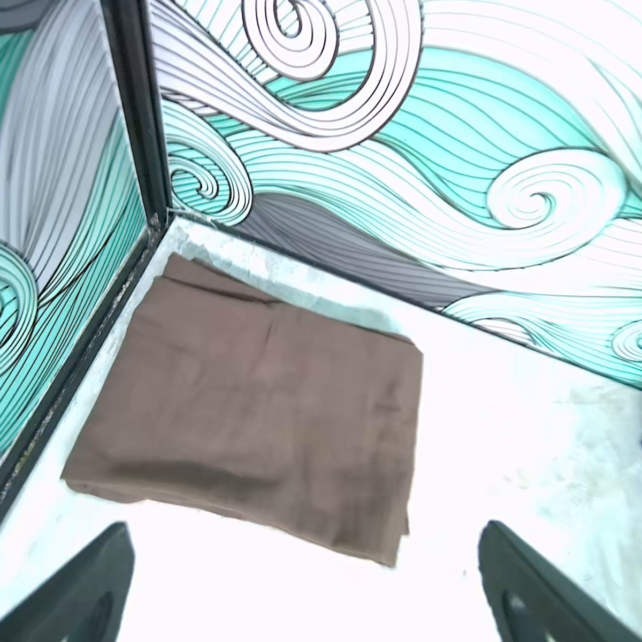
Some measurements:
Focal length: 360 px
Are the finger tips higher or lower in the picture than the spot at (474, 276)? Lower.
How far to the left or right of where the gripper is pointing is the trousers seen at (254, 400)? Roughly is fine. Left by 5cm.
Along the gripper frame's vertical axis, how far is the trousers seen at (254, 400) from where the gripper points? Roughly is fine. Down by 16cm.
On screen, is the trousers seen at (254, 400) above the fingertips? Yes.
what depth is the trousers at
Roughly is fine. 40cm.
